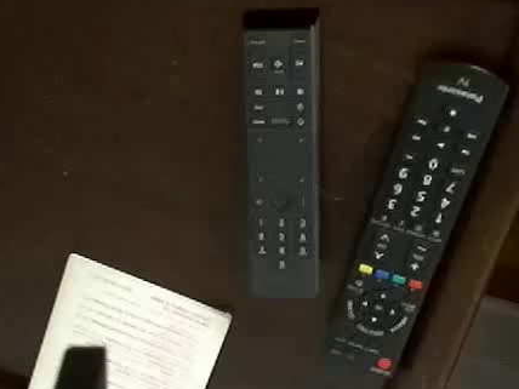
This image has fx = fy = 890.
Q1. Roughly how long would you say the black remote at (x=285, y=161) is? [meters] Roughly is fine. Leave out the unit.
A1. 0.18

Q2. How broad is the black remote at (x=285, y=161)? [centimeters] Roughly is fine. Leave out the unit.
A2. 4

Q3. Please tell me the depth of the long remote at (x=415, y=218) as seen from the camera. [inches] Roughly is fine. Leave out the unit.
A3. 21

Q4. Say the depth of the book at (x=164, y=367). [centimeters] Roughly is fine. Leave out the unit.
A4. 64

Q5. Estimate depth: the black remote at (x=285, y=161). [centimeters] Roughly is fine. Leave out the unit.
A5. 55

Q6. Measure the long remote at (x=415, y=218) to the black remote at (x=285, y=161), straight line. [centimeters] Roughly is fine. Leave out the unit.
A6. 9

